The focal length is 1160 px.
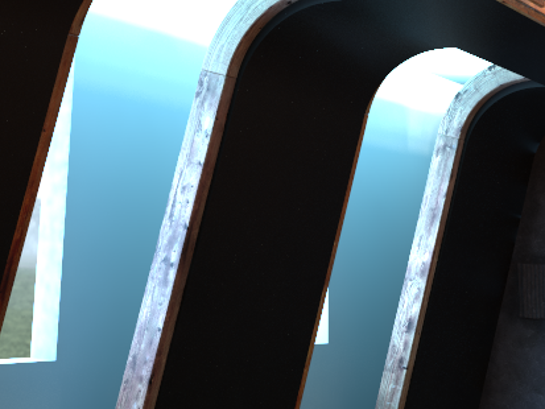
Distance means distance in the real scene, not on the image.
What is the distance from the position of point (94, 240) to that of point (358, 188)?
3.61m

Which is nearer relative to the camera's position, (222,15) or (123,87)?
(123,87)

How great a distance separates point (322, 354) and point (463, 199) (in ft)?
5.47

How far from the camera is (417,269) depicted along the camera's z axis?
942 cm

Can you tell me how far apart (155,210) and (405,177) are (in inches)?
156

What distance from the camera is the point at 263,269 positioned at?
7.26m

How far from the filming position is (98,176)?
7.36 metres

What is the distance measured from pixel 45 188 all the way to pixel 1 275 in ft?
6.17

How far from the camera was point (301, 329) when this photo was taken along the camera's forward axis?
25.7 ft

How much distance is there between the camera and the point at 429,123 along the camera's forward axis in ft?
38.6

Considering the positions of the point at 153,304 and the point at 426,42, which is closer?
the point at 153,304

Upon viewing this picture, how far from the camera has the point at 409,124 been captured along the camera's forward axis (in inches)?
448

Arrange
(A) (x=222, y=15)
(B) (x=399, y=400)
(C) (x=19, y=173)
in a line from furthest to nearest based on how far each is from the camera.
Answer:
(B) (x=399, y=400), (A) (x=222, y=15), (C) (x=19, y=173)

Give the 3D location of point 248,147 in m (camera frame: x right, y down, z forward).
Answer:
(-0.13, -0.32, 6.78)

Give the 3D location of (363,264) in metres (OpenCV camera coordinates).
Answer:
(0.77, 0.49, 10.46)

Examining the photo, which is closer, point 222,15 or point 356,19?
point 356,19

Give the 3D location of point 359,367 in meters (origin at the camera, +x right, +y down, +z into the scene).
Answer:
(0.71, 1.32, 10.35)

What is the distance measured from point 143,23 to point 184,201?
1.72m

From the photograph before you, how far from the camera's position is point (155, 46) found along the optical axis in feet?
25.8

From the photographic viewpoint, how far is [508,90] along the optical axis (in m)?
9.20

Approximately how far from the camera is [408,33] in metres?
7.11

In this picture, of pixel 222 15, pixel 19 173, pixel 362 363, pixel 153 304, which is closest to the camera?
pixel 19 173

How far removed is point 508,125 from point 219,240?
12.9ft
